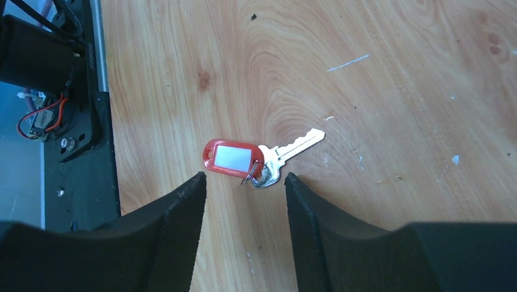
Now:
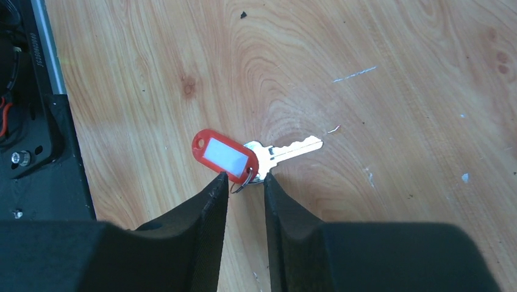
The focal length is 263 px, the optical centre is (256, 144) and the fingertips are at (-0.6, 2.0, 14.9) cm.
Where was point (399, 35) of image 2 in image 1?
[391, 25]
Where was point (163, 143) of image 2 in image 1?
[179, 131]
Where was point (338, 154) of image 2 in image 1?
[330, 138]
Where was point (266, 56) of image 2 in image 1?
[271, 51]
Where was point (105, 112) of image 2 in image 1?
[136, 105]
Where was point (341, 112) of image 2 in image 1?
[334, 98]
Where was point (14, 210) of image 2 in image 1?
[58, 189]
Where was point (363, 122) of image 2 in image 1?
[355, 107]
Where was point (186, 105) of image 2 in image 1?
[201, 97]
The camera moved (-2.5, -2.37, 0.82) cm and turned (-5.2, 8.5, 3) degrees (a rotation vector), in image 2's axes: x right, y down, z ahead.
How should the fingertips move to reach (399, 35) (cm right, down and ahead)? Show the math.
Match in image 1: (391, 25)
Lens distortion: small
Without the rotation = (391, 25) rotated by (5.2, -8.5, -3) degrees = (343, -3)
Disparity in x = 343 − 399 = -56 px
Pixels from centre = 343 − 256 = 87 px
Depth = (focal length × move right − pixels from centre × move ahead) ÷ disparity = (263 × (-2.5) − 87 × 0.82) ÷ (-56) = (-657.5 − 71.34) ÷ (-56) = -728.84 ÷ (-56) = 13.0 cm
Right of the camera = (x − centre x) × depth ÷ focal length = (399 − 256) × 13.0 ÷ 263 = 7.1 cm
Down from the camera = (y − centre y) × depth ÷ focal length = (35 − 144) × 13.0 ÷ 263 = -5.4 cm
From the fingertips = (right, down, depth) − fingertips = (7.1, -5.4, 13.0) − (-0.6, 2.0, 14.9) = (7.7, -7.4, -1.9) cm
Would the fingertips close on that exact spot? no
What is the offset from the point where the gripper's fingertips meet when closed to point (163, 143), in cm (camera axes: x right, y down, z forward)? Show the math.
Match in image 1: (179, 131)
Lens distortion: small
Without the rotation = (179, 131) rotated by (5.2, -8.5, -3) degrees = (132, 111)
Disparity in y = 111 − 143 = -32 px
Pixels from centre = 111 − 144 = -33 px
Depth = (focal length × move down − pixels from centre × move ahead) ÷ disparity = (263 × (-2.37) − (-33) × 0.82) ÷ (-32) = (-623.31 − (-27.06)) ÷ (-32) = -596.25 ÷ (-32) = 18.6 cm
Right of the camera = (x − centre x) × depth ÷ focal length = (163 − 256) × 18.6 ÷ 263 = -6.6 cm
Down from the camera = (y − centre y) × depth ÷ focal length = (143 − 144) × 18.6 ÷ 263 = -0.1 cm
From the fingertips = (right, down, depth) − fingertips = (-6.6, -0.1, 18.6) − (-0.6, 2.0, 14.9) = (-6.0, -2.1, 3.7) cm
Would the fingertips close on that exact spot? no
